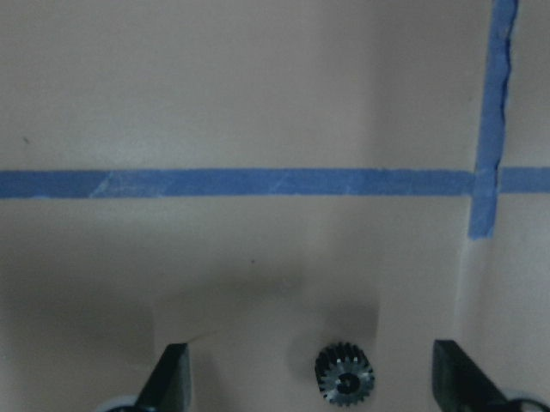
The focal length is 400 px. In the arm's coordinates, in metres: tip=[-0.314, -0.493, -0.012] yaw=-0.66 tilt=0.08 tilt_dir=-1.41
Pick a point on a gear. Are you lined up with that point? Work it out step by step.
Gear: at (345, 372)
Where the gripper would land: (308, 350)
Error right in the image ≈ 0.014 m
Error up in the image ≈ -0.006 m
Image right, in the arm's axes = (cos(yaw), sin(yaw)) = (cos(-0.66), sin(-0.66)) = (0.790, -0.613)
Image up, in the arm's axes = (-sin(yaw), cos(yaw)) = (0.613, 0.790)
Move = error right × image right + error up × image up = 0.014 × (0.790, -0.613) + (-0.006) × (0.613, 0.790) = (0.007, -0.013) m
Goal = tip + move = (-0.314, -0.493) + (0.007, -0.013) = (-0.307, -0.506) m
Length of the move = √(0.007² + (-0.013)²) = 0.015 m
Lined up (within 0.02 m)? 0.015 < 0.02, so yes
